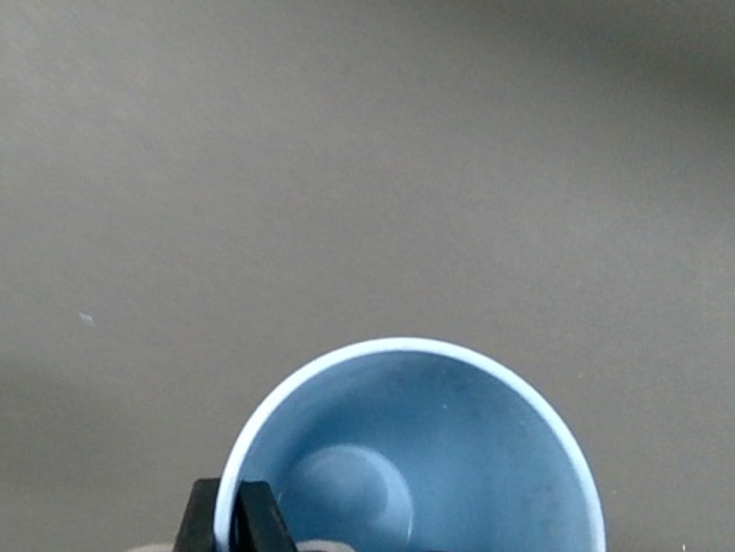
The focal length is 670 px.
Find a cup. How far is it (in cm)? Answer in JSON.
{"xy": [450, 478], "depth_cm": 18.8}
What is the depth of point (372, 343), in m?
0.152
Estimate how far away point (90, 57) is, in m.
0.434
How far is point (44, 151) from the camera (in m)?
0.433
